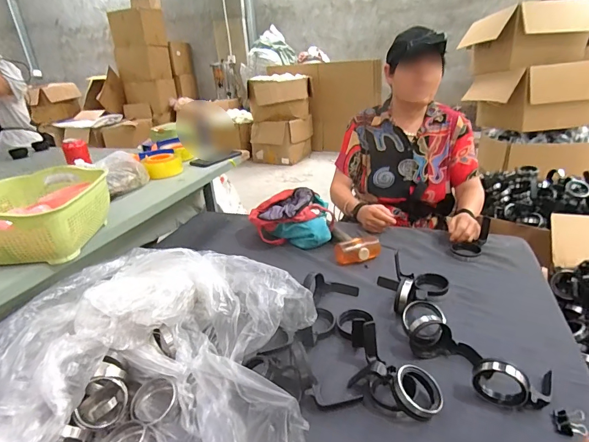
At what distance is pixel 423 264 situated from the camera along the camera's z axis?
2.862 ft

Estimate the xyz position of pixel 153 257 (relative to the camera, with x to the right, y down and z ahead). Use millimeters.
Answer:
(-252, 66, 668)

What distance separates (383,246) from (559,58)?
6.364 feet

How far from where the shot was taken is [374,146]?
121.3 centimetres

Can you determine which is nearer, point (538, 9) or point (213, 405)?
point (213, 405)

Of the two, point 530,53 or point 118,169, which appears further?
point 530,53

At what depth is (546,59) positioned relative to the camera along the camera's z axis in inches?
82.45

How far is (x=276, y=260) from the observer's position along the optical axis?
3.200 ft

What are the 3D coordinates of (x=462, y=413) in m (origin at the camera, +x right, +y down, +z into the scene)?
(0.242, 0.277, 0.538)

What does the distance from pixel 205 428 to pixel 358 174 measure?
926 millimetres

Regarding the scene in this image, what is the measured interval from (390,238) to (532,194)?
647 mm

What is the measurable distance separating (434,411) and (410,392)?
0.123 ft

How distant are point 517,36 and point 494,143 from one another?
22.65 inches

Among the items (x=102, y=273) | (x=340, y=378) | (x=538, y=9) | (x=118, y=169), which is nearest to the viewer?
(x=340, y=378)

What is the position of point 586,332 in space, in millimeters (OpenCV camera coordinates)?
(589, 225, 753)

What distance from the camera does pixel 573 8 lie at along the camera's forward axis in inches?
74.79

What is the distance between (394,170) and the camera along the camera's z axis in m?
1.192

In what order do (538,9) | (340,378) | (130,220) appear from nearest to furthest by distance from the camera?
(340,378) < (130,220) < (538,9)

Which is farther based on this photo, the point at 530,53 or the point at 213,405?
the point at 530,53

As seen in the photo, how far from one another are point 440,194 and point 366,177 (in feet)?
0.767

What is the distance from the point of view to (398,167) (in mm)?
1186

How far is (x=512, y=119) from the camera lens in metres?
2.080

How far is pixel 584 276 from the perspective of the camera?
2.768 feet
